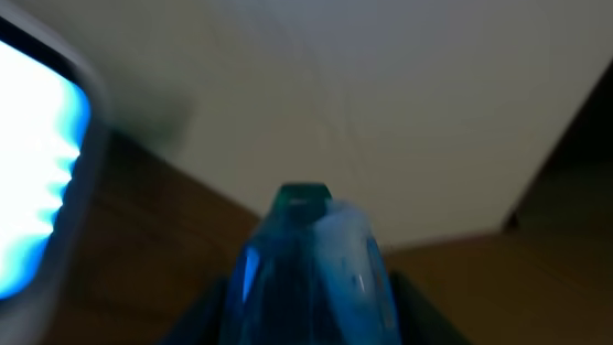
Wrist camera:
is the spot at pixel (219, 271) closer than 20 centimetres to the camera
no
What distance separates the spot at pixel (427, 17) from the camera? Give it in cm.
18.7 centimetres.
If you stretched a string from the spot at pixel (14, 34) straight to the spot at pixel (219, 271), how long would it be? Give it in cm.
About 26.5 centimetres, straight-line.
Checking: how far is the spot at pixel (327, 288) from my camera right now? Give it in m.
It's 0.072 metres away.
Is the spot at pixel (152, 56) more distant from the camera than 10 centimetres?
yes
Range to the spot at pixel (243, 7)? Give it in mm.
Somewhere near 164 millimetres.
